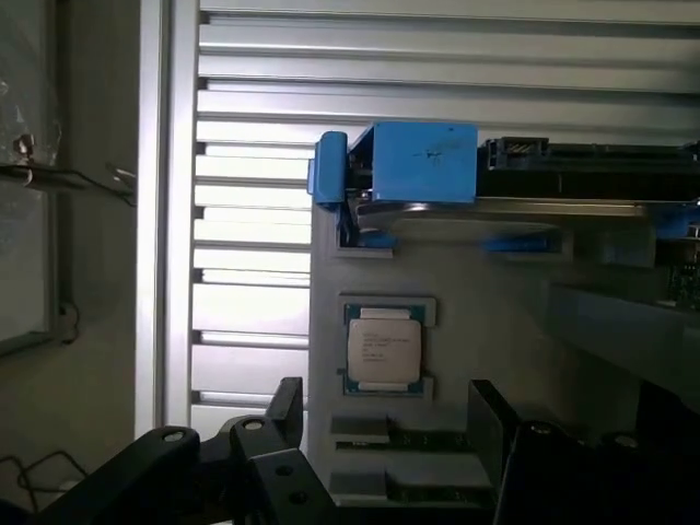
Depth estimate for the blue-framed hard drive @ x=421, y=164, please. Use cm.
10.6cm

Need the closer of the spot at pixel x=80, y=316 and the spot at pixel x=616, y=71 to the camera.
the spot at pixel x=616, y=71

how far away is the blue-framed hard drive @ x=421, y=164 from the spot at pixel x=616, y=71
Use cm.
22.8cm

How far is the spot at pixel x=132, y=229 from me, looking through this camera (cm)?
109.3cm

